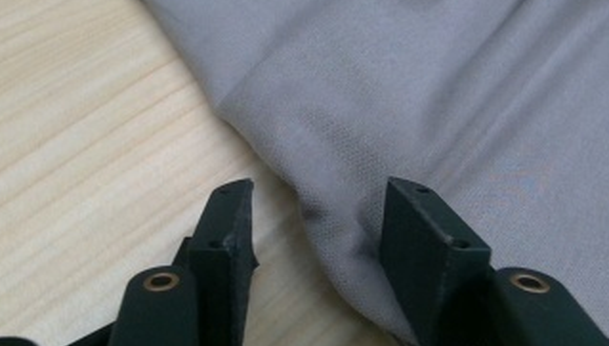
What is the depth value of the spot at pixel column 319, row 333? Approximately 101 mm.
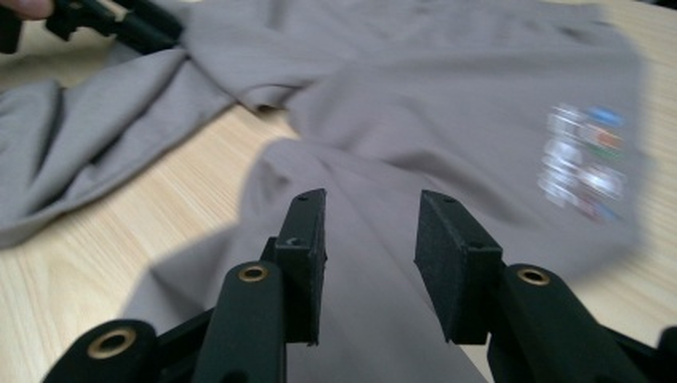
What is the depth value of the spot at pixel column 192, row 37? Approximately 329 mm.
